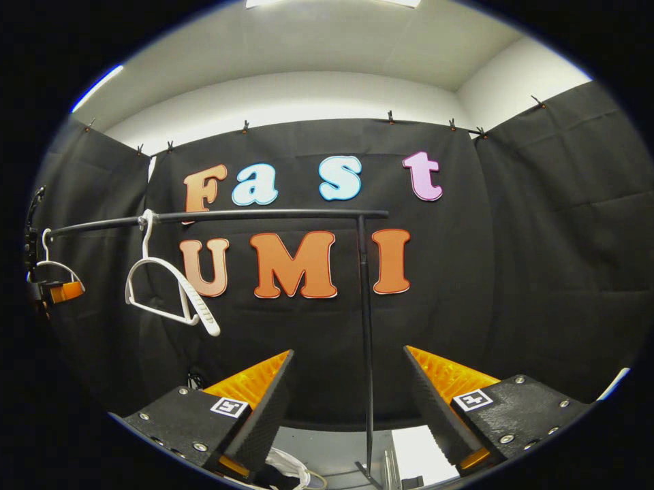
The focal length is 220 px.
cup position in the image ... No cup visible.
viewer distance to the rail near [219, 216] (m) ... 0.375
